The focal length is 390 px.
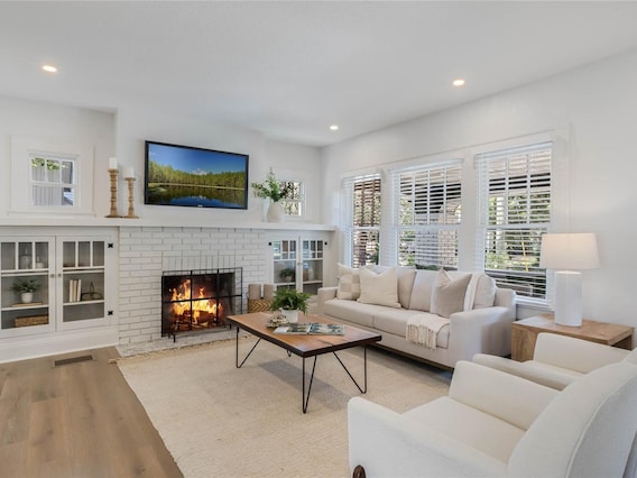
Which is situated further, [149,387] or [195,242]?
[195,242]

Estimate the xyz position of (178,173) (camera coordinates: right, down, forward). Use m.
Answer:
(-1.73, -0.82, 4.81)

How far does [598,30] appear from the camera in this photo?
8.89ft

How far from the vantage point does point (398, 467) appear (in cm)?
135

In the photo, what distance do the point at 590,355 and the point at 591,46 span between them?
90.8 inches

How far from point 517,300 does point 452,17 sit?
2606 millimetres

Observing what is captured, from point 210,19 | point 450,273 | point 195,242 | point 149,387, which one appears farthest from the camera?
point 195,242

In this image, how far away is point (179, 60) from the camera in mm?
3234

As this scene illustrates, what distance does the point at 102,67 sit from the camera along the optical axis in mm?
3403

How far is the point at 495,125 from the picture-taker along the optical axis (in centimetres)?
392

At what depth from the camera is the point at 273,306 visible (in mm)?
3443

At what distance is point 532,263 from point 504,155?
3.65 ft

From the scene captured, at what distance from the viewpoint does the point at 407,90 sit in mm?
3849

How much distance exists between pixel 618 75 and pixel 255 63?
9.70ft

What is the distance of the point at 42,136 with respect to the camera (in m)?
4.30

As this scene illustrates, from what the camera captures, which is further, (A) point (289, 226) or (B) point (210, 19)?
(A) point (289, 226)

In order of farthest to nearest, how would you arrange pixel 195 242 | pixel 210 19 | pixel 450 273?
1. pixel 195 242
2. pixel 450 273
3. pixel 210 19

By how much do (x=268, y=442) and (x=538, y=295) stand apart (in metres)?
2.81

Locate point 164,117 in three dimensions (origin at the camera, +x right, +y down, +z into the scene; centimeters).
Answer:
(-188, -148, 472)

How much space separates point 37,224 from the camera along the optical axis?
3.94m

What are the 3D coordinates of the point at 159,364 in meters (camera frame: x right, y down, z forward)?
(-1.55, 1.22, 3.79)

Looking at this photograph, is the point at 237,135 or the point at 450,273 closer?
the point at 450,273

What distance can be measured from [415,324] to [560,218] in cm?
160
